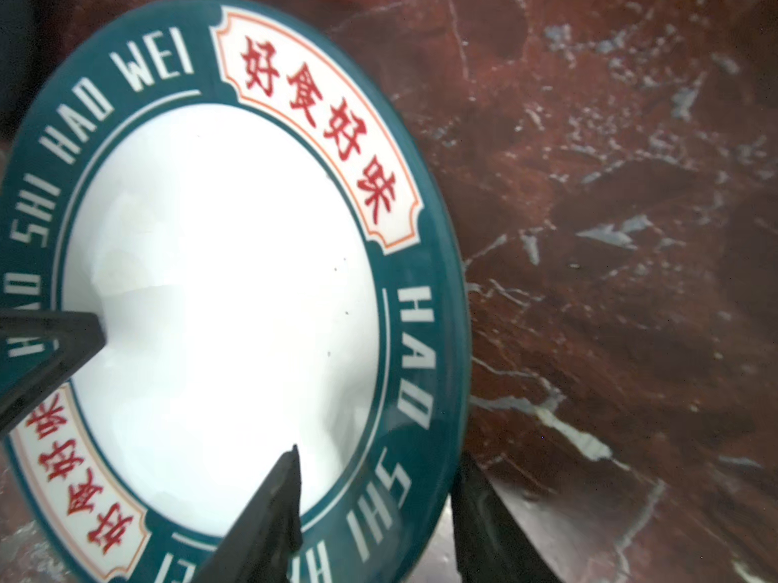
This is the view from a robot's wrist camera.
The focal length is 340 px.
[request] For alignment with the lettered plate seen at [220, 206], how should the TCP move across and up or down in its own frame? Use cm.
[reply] Shift 5.3 cm left and 5.2 cm up.
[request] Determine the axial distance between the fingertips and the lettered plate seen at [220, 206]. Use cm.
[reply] Looks like 6.0 cm.
